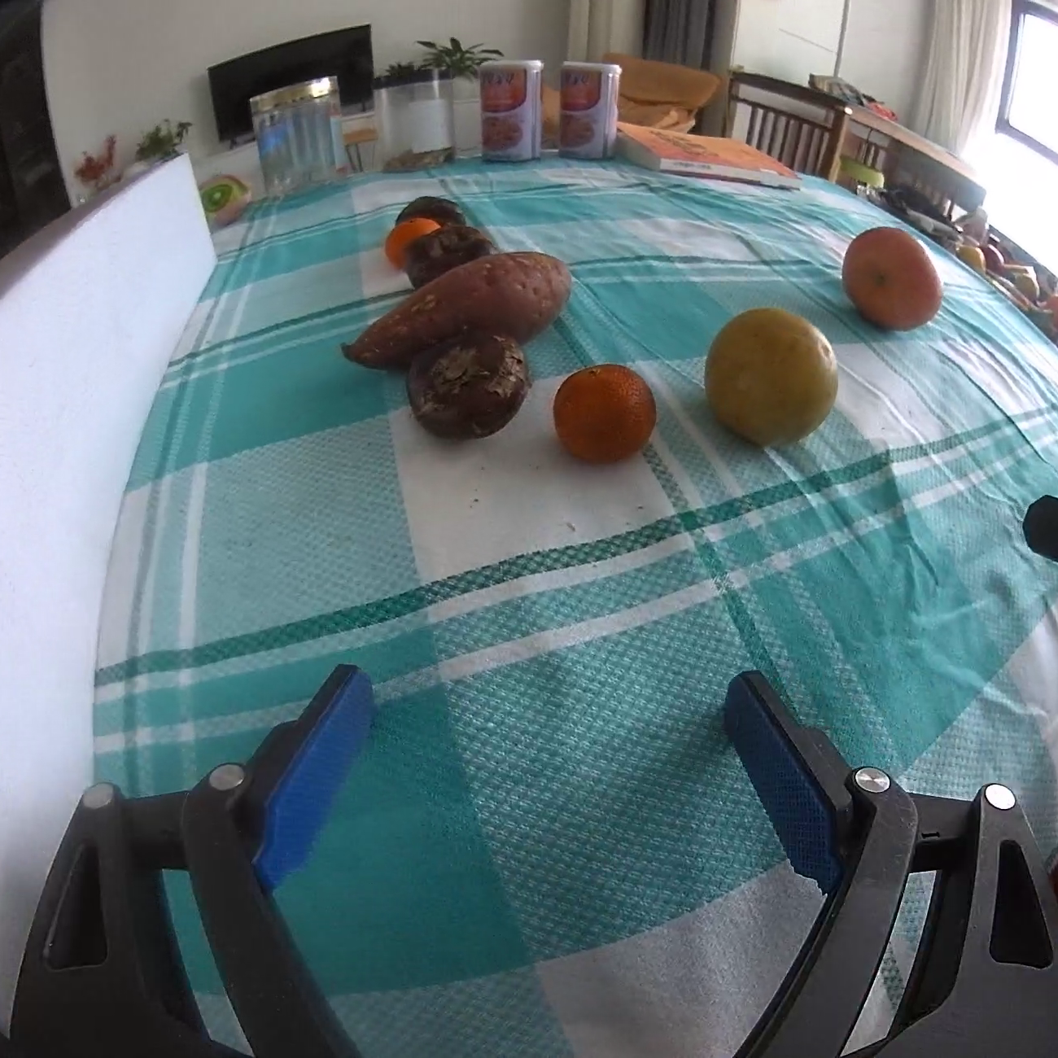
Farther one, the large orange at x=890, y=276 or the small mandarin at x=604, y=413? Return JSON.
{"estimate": "large orange"}

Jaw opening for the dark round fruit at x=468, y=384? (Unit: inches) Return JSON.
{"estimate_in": 1.6}

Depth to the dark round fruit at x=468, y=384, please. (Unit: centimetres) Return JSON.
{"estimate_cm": 15.1}

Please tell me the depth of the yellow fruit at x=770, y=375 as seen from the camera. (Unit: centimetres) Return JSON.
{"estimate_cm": 14.5}

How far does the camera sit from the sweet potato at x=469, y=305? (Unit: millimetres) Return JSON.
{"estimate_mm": 170}

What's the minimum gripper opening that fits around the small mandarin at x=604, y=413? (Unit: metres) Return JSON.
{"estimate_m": 0.032}

